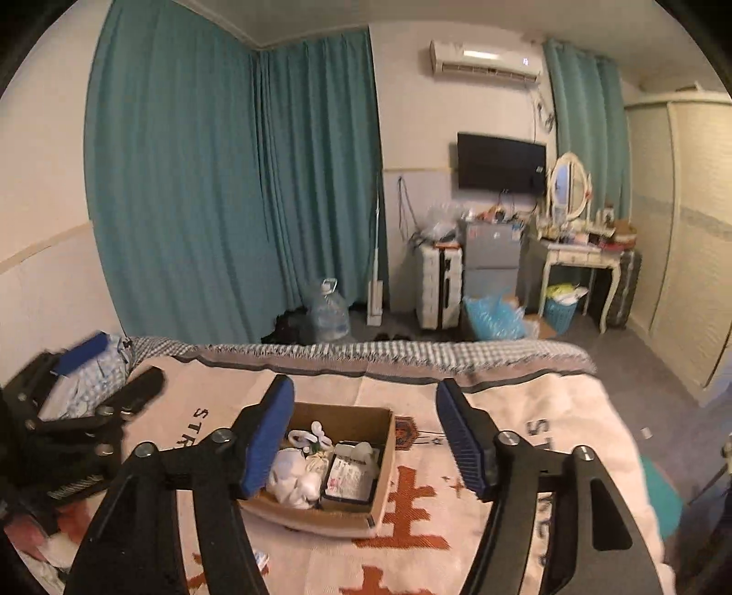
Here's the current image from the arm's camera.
> Estimate the distance from the camera to the dark-edged packet at pixel x=348, y=476. Give it in centimeters. No need to be exact.
36 centimetres.
> Distance to the dressing table at pixel x=581, y=256 exceeds distance to the blanket at pixel x=585, y=412 by how much in centimeters? No need to be exact.
113 centimetres.
> From where this photo was taken, how far away is the brown cardboard box at pixel x=387, y=463 in centimeters? No need to be exact.
34 centimetres.
> How long would a straight line from the suitcase at pixel x=435, y=289 to the dressing table at pixel x=581, y=256 be in centimeters? No need to be exact.
112 centimetres.
> Which is closer to where the photo was taken from, the spot at x=600, y=386 or the suitcase at pixel x=435, y=289?
The spot at x=600, y=386.
> Give an estimate of the distance between the blanket at pixel x=585, y=412 and the brown cardboard box at pixel x=387, y=463. Give it in centimeters. No need to be exact.
42 centimetres.
> what is distance of the spot at x=414, y=216 to the camera
Give it in centimeters. No need to be exact.
204 centimetres.
> Work out which of the spot at x=304, y=202 and the spot at x=149, y=284 is closer to the camera.
The spot at x=149, y=284.
